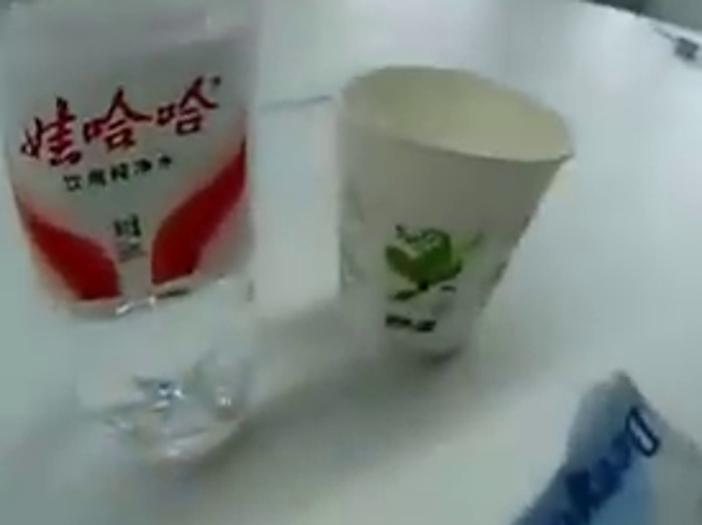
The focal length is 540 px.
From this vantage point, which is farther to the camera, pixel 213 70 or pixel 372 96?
pixel 372 96

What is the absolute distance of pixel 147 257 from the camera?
3.96 inches

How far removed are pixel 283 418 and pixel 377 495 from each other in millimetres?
38

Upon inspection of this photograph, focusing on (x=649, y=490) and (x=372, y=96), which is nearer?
(x=649, y=490)

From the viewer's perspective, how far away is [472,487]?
145 mm

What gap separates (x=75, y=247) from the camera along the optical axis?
9.4 centimetres

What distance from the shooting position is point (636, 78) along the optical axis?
0.591 metres

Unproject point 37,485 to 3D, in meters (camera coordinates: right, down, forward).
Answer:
(-0.097, 0.058, 0.132)

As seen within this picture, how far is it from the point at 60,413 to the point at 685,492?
194 mm

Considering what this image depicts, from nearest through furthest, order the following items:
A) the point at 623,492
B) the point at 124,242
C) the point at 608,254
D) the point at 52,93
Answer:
the point at 52,93
the point at 124,242
the point at 623,492
the point at 608,254

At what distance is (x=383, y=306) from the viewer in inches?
6.79

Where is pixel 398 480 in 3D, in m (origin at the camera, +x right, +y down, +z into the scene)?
(0.012, 0.062, 0.146)

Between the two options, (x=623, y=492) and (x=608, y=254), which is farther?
(x=608, y=254)

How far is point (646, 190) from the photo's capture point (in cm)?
32.1

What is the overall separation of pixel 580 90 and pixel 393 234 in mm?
414

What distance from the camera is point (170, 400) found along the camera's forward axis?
0.419ft

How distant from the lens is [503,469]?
0.150m

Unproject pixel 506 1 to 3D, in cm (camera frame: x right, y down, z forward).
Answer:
(24.6, -47.9, 87.4)

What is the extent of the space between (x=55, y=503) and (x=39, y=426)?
0.029 m

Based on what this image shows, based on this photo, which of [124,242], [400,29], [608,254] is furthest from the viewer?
[400,29]

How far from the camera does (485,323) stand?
0.200 m

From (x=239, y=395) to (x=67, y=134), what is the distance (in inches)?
3.62

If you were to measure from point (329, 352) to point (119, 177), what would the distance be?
0.110 m
